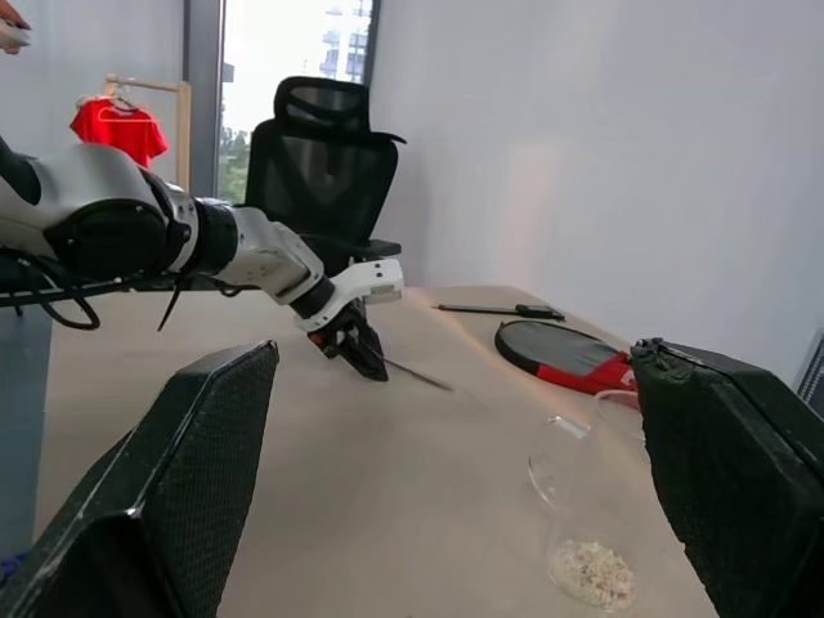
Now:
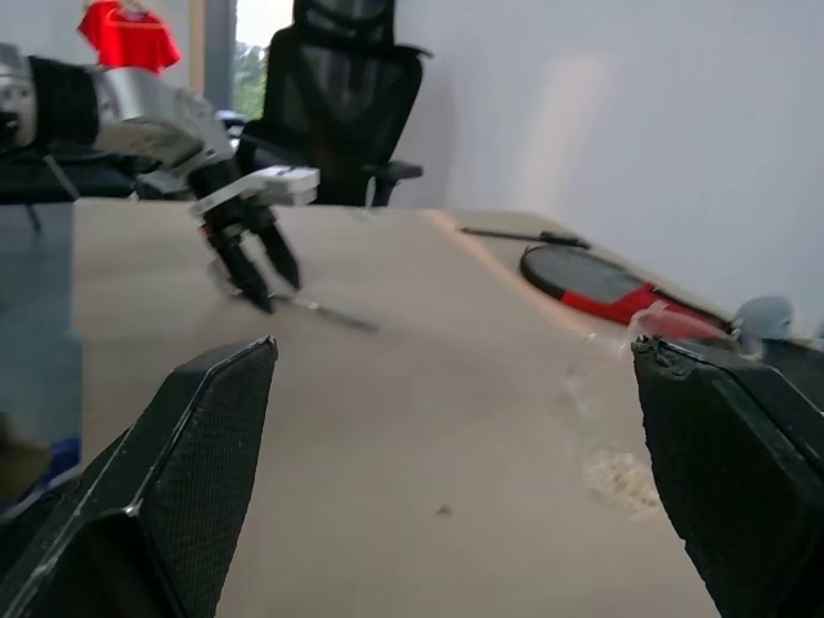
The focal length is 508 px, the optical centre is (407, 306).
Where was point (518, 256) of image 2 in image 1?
[493, 331]
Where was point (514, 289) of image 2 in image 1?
[490, 365]
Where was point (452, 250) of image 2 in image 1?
[426, 330]
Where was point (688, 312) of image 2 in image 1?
hidden
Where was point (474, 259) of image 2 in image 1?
[447, 338]
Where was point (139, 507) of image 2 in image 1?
on the gripper
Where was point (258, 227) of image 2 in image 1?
moved
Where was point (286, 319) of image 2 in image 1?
hidden
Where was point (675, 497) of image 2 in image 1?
on the gripper
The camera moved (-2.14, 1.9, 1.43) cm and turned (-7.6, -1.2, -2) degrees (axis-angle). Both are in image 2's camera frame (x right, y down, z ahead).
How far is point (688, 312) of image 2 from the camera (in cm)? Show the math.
Match in image 1: hidden, so can't triangulate
Depth by eye ≈ 60.7 cm
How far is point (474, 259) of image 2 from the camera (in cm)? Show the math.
Match in image 1: (447, 338)
Lens distortion: small
With the camera's turn undone = (447, 338) rotated by (7.6, 1.2, 2) degrees = (458, 272)
Disparity in x = 458 - 474 = -16 px
Pixels from centre = 458 - 407 = 51 px
Depth = (focal length · move right - pixels from centre · move ahead) / disparity = (508 · (-2.14) - 51 · 1.43) / (-16) = (-1087.12 - 72.93) / (-16) = -1160.05 / (-16) = 72.5 cm
